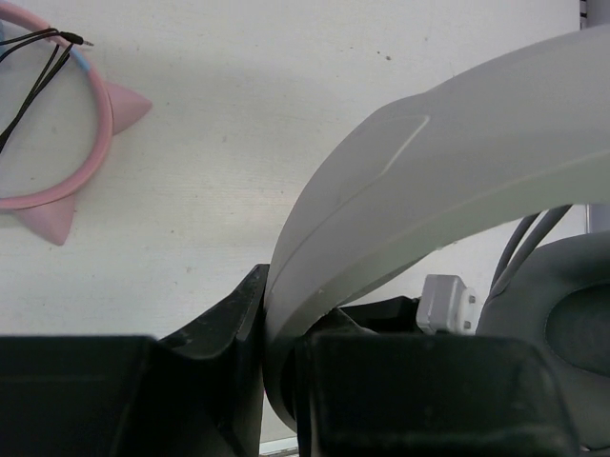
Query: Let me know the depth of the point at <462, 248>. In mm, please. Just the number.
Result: 542
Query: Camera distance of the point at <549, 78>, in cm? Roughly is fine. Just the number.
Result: 6
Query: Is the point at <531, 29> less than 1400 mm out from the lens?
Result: Yep
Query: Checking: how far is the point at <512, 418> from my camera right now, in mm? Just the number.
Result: 29
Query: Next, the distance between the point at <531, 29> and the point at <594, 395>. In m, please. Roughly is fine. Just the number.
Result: 0.65
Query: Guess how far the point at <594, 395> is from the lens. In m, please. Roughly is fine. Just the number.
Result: 0.15
